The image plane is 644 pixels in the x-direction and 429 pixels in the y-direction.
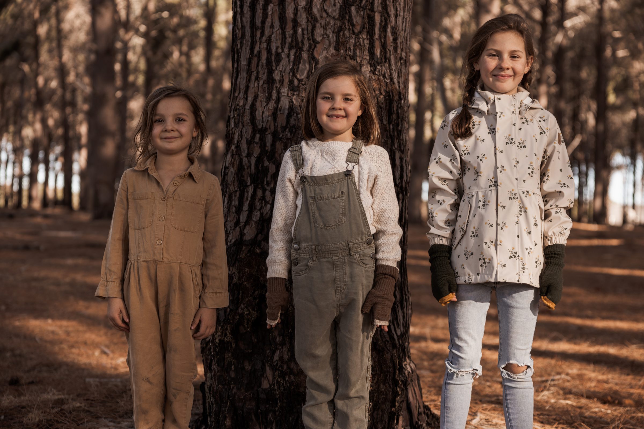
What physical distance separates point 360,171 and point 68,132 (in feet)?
110

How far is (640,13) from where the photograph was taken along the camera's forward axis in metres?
21.9

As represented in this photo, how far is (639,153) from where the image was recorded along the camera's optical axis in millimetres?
41969

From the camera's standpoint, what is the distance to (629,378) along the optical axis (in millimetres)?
4961

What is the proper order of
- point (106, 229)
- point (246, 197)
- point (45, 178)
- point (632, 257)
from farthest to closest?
1. point (45, 178)
2. point (106, 229)
3. point (632, 257)
4. point (246, 197)

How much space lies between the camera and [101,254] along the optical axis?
38.8 feet

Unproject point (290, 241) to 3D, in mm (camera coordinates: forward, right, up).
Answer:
(2697, -149, -128)

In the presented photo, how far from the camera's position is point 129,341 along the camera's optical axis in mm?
2744

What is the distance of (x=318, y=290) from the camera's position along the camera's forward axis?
102 inches

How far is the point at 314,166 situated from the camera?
2656 millimetres

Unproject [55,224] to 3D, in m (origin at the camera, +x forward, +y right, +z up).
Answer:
(17.80, -8.33, -0.30)

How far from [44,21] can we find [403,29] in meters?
28.8

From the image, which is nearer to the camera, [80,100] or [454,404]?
[454,404]

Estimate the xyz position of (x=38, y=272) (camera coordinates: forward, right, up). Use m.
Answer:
(9.37, -4.67, -0.96)

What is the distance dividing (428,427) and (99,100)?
16409 mm

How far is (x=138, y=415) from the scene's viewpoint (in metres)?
2.72

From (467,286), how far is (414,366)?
897mm

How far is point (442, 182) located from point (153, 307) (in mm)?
1523

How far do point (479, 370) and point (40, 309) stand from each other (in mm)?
6005

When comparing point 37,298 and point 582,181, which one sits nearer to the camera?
point 37,298

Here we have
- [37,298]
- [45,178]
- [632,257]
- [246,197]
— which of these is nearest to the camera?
[246,197]

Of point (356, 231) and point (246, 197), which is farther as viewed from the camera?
point (246, 197)

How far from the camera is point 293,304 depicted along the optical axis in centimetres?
308
